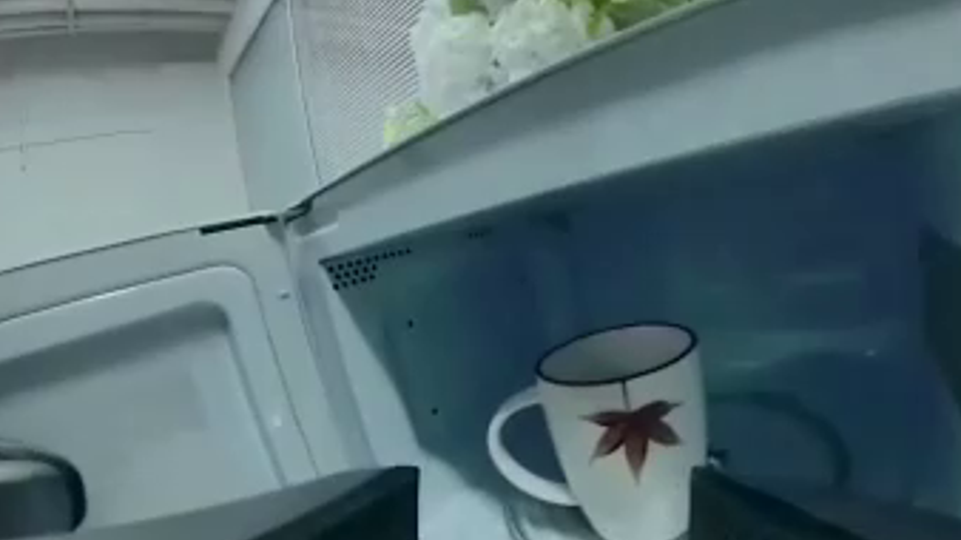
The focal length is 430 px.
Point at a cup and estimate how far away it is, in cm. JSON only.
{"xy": [621, 402], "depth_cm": 16.1}
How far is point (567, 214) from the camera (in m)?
0.420
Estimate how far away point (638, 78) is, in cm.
10.1
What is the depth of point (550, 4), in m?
0.119
